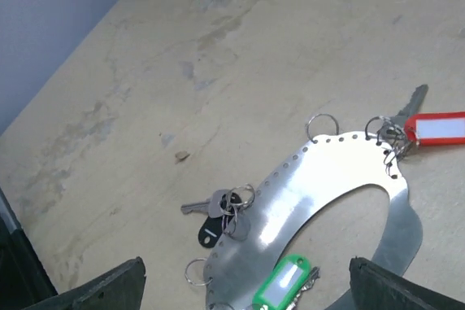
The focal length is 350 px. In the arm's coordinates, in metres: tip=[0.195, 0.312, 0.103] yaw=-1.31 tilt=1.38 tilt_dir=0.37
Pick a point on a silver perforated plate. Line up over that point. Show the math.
Silver perforated plate: at (335, 166)
Going straight down, the gripper lands at: (315, 309)
Error right in the picture: about 0.026 m
Error up in the picture: about 0.097 m
Picture right, in the arm's axes = (cos(yaw), sin(yaw)) = (cos(-1.31), sin(-1.31)) = (0.258, -0.966)
Picture up, in the arm's axes = (-sin(yaw), cos(yaw)) = (0.966, 0.258)
Move = error right * picture right + error up * picture up = 0.026 * (0.258, -0.966) + 0.097 * (0.966, 0.258) = (0.100, 0.000) m
Goal = tip + move = (0.195, 0.312) + (0.100, 0.000) = (0.295, 0.312) m
Length of the move = sqrt(0.100^2 + 0.000^2) = 0.100 m
Lined up to begin with (within 0.02 m)? 0.100 >= 0.02, so no
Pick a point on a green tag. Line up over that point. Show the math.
Green tag: at (277, 292)
Going straight down, the gripper lands at: (315, 309)
Error right in the picture: about -0.022 m
Error up in the picture: about 0.012 m
Picture right, in the arm's axes = (cos(yaw), sin(yaw)) = (cos(-1.31), sin(-1.31)) = (0.258, -0.966)
Picture up, in the arm's axes = (-sin(yaw), cos(yaw)) = (0.966, 0.258)
Move = error right * picture right + error up * picture up = -0.022 * (0.258, -0.966) + 0.012 * (0.966, 0.258) = (0.006, 0.024) m
Goal = tip + move = (0.195, 0.312) + (0.006, 0.024) = (0.201, 0.336) m
Length of the move = sqrt(0.006^2 + 0.024^2) = 0.025 m
Lined up to begin with (within 0.02 m)? 0.025 >= 0.02, so no
